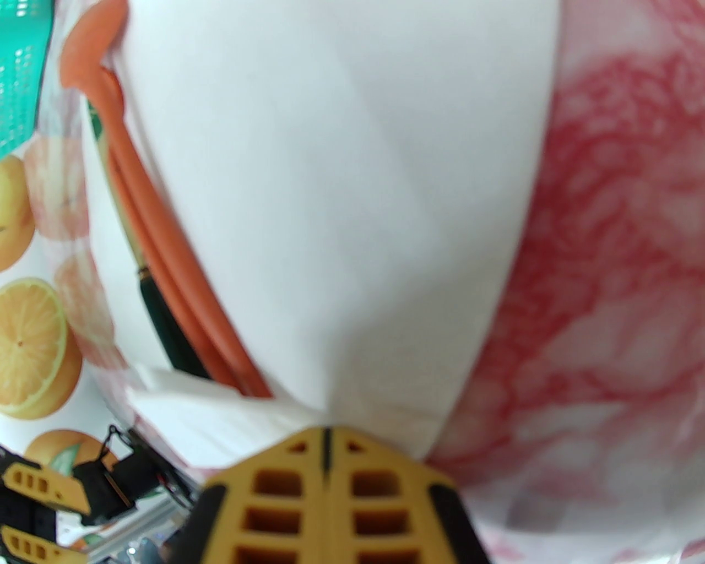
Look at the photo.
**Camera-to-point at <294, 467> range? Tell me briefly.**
Looks like 0.068 m.

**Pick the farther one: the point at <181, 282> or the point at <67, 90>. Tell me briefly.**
The point at <67, 90>, it's more distant.

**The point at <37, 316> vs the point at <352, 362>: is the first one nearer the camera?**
no

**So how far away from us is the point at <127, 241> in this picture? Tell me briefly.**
Approximately 0.135 m.

